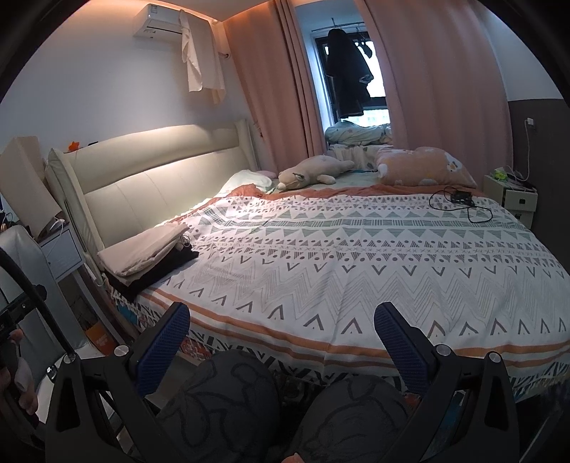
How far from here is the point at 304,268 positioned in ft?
2.001

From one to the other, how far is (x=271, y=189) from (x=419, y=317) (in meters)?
1.360

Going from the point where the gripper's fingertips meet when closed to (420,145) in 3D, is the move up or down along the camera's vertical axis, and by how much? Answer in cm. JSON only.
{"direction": "up", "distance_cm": 67.0}

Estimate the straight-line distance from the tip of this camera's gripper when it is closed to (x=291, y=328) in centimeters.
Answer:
32.6

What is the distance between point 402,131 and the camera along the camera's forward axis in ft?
3.961

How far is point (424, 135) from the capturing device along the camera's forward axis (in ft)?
3.786

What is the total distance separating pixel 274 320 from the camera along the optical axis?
17.93 inches

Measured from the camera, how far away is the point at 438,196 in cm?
90.6

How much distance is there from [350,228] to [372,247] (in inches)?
6.74

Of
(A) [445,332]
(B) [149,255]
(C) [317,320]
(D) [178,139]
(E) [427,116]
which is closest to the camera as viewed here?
(A) [445,332]

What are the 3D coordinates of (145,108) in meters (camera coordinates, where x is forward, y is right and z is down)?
(1.317, -1.064, -1.049)

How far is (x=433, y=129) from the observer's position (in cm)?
110.7

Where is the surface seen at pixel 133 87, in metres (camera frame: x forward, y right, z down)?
(1.161, -1.128, -1.183)

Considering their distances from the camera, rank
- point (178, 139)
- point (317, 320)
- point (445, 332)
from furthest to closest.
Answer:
point (178, 139), point (317, 320), point (445, 332)

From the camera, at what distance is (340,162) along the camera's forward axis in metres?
1.659

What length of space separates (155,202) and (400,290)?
4.725 feet

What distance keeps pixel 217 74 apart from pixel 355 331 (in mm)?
1962

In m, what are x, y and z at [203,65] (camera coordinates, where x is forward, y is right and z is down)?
(1.355, -0.634, -1.430)

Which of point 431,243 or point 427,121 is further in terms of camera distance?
point 427,121

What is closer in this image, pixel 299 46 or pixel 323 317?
pixel 323 317

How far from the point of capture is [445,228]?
64.8cm

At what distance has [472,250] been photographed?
0.495 metres

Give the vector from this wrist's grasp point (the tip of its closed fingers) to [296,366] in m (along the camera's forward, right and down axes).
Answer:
(0.283, 0.026, 0.208)

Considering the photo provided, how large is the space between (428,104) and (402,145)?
0.355 m

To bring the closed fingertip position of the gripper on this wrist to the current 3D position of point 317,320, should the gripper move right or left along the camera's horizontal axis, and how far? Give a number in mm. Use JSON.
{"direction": "right", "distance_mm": 68}

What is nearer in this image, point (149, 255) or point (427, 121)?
point (149, 255)

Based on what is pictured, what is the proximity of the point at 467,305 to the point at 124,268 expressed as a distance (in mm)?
912
